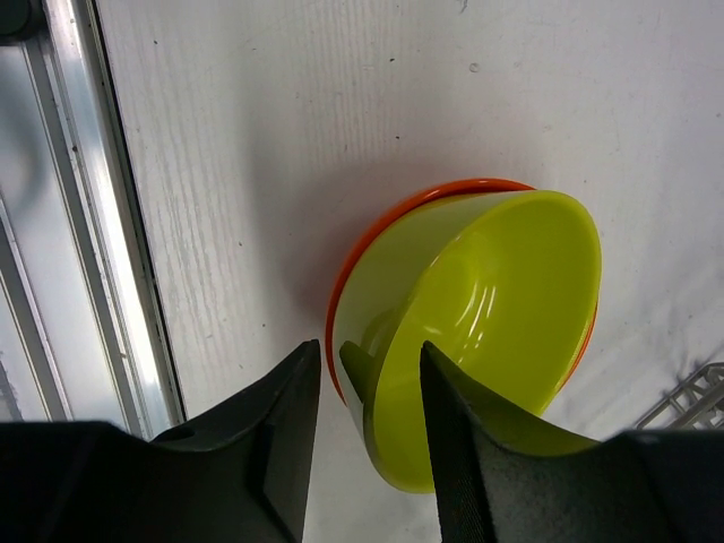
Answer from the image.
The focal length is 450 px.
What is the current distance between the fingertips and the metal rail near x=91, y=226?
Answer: The fingertips are 12.0 centimetres from the metal rail near x=91, y=226.
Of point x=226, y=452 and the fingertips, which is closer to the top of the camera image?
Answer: The fingertips are closer to the top edge than point x=226, y=452.
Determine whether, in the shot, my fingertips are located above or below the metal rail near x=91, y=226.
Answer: In the shot, the fingertips are below the metal rail near x=91, y=226.
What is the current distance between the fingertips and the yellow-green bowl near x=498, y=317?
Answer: The fingertips are 7.6 centimetres from the yellow-green bowl near x=498, y=317.
